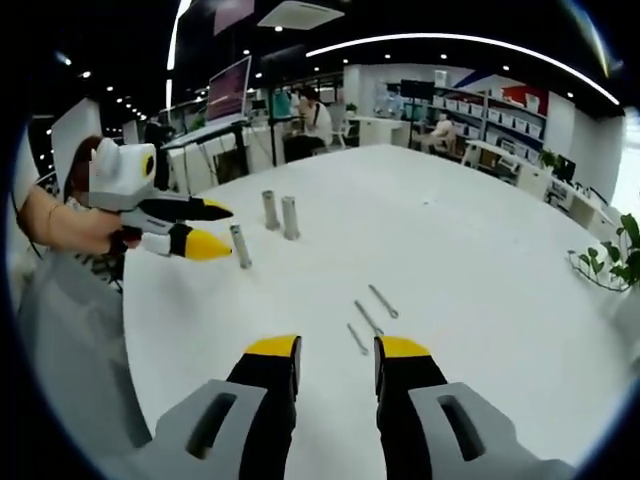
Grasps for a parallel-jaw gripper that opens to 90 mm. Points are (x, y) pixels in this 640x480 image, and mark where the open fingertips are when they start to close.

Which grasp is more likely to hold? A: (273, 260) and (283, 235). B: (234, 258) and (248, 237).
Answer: B

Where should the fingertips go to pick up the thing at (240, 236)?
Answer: [[234, 261], [246, 235]]

